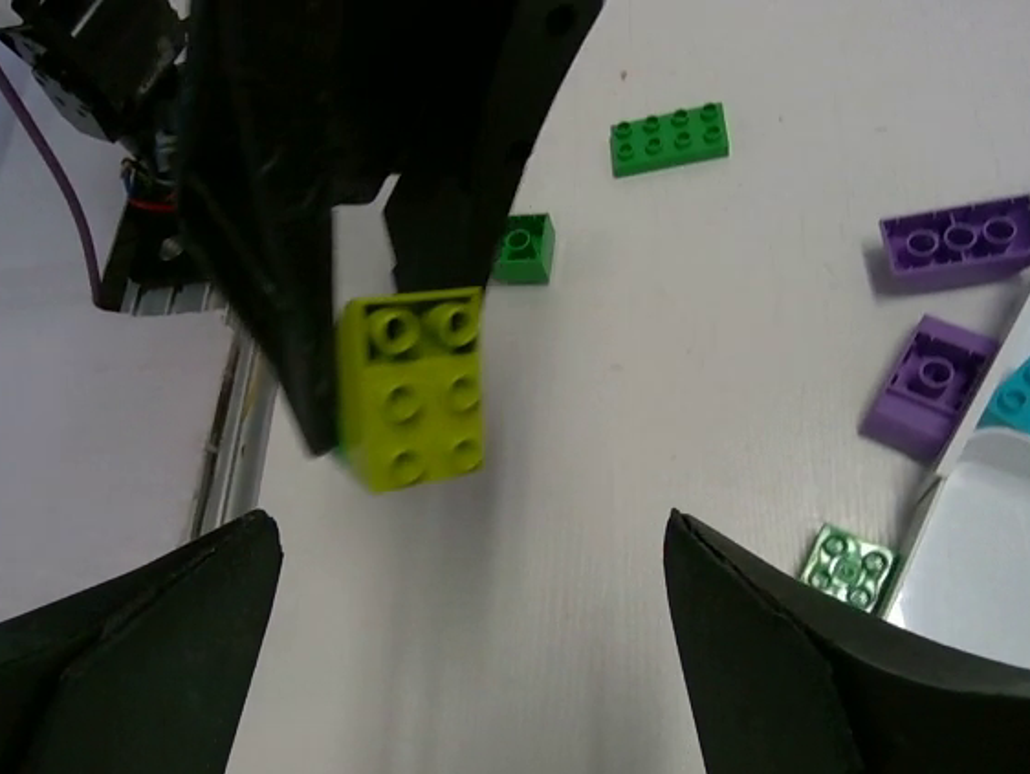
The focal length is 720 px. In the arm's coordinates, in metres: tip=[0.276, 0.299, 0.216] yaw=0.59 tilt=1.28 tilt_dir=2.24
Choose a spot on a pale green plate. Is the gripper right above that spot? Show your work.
Pale green plate: pixel (851, 565)
Where the gripper would land: (596, 647)
Offset right in the picture: about 0.108 m
Offset up in the picture: about 0.027 m
Picture right, in the arm's axes = (cos(yaw), sin(yaw)) = (cos(0.59), sin(0.59)) = (0.831, 0.556)
Picture up, in the arm's axes = (-sin(yaw), cos(yaw)) = (-0.556, 0.831)
Move = offset right * picture right + offset up * picture up = 0.108 * (0.831, 0.556) + 0.027 * (-0.556, 0.831) = (0.075, 0.082) m
New position = tip + move = (0.276, 0.299) + (0.075, 0.082) = (0.351, 0.381) m
Length of the move = sqrt(0.075^2 + 0.082^2) = 0.111 m
Lined up (within 0.02 m)? 0.111 >= 0.02, so no
